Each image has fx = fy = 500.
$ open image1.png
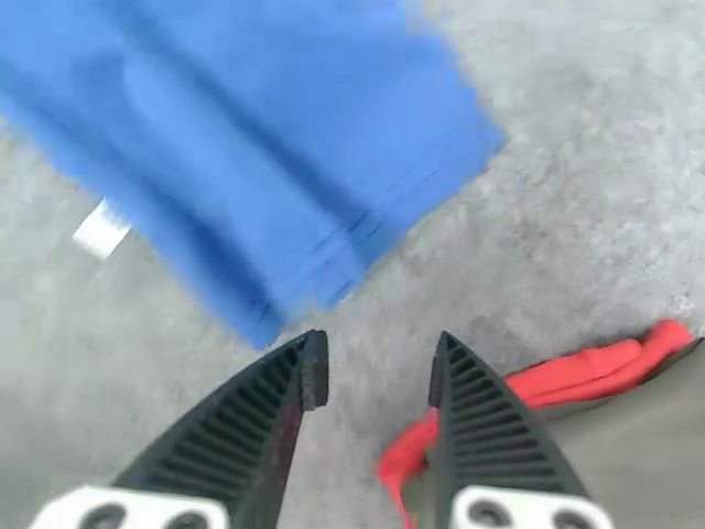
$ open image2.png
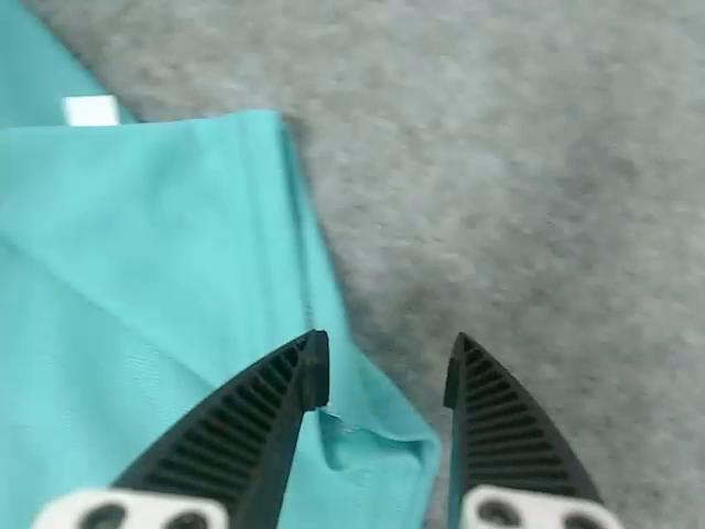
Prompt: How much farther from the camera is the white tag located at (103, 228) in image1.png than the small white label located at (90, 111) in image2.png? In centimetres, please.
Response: 2.7 cm

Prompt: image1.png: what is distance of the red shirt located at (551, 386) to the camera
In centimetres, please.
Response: 24.8 cm

